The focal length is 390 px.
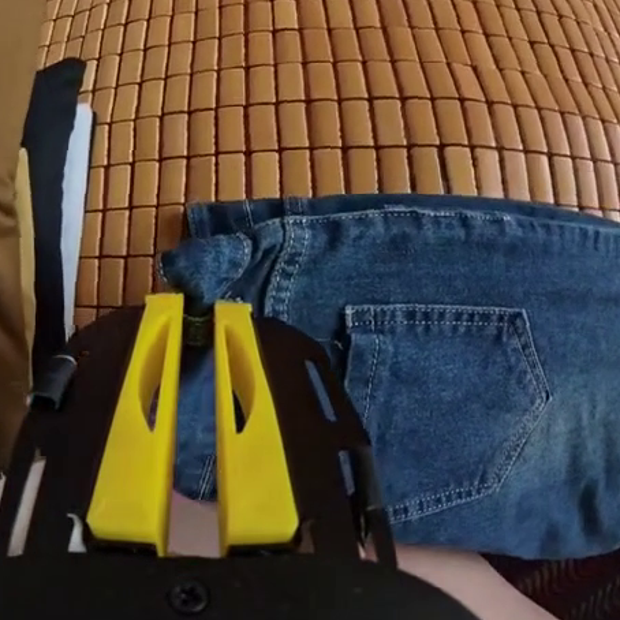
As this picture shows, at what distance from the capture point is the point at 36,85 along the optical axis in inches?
7.14

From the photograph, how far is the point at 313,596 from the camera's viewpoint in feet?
0.16

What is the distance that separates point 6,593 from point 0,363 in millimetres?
175

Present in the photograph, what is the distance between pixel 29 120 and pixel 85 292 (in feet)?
0.46

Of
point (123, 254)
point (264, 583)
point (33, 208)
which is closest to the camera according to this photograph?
point (264, 583)

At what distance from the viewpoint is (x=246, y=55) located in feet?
0.93

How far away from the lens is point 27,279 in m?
0.18

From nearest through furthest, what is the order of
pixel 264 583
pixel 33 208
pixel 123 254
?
1. pixel 264 583
2. pixel 33 208
3. pixel 123 254

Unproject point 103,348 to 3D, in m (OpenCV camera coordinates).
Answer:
(-0.052, 0.010, 0.087)

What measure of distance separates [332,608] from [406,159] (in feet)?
0.93

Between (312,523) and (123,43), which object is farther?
(123,43)

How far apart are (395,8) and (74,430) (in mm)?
391

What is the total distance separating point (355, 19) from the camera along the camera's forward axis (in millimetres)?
286

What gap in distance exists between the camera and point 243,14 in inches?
11.21

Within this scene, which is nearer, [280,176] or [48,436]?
[48,436]

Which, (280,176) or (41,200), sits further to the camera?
(280,176)

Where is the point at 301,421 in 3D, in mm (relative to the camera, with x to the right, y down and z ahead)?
(-1, 24, 84)

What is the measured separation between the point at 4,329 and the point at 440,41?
0.40 meters

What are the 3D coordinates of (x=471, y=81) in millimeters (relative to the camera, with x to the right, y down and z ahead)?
(146, -183, 281)

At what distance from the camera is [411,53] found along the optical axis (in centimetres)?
28.2

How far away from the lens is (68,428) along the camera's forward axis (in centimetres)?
6.7

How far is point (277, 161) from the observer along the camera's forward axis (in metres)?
0.28

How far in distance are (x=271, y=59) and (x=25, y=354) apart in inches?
11.45
